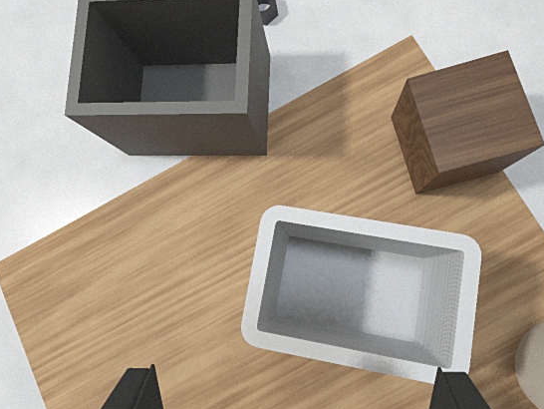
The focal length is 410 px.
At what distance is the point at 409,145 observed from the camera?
23.5 centimetres

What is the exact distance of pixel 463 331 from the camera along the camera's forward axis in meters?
0.165

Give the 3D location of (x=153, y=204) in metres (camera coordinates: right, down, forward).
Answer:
(-0.078, 0.000, 0.271)

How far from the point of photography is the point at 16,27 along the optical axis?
309 millimetres

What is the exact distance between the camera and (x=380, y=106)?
0.863 ft

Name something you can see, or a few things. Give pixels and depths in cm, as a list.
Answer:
- bin (363,293): 24.1 cm
- nut (269,0): 28.0 cm
- cube (464,122): 20.2 cm

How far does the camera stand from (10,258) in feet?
0.907

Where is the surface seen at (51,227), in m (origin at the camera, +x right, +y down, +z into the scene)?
(-0.149, 0.016, 0.277)

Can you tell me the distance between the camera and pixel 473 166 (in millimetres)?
203

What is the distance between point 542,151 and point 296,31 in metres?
0.176

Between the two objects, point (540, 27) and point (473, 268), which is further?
point (540, 27)

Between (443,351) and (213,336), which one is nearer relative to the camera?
(443,351)

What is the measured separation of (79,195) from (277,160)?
13.7 cm

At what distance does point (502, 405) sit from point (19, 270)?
31.1 centimetres

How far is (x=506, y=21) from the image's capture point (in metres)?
0.263

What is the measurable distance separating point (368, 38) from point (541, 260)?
0.579 ft

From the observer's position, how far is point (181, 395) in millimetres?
247
